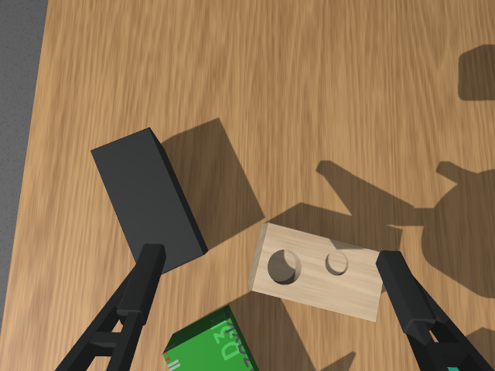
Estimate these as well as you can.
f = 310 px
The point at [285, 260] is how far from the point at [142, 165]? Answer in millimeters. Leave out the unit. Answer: 132
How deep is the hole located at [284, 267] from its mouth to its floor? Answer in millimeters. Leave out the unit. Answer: 19
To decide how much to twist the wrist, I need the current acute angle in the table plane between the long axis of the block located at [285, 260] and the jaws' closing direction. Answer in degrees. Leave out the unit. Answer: 13
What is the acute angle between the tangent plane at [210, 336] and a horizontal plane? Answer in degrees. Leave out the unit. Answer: 0
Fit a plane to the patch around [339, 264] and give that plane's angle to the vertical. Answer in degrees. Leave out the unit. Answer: 90
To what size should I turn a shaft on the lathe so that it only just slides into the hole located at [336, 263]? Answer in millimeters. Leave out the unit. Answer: 18
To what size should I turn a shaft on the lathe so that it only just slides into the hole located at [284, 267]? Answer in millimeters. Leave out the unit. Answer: 26
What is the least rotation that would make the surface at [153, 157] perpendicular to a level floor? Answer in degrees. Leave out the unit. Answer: 90
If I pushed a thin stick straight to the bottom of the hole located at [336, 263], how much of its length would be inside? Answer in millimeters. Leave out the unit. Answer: 5
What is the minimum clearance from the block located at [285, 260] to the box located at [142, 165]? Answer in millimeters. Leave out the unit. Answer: 40
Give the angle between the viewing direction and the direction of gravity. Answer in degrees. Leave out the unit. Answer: 10
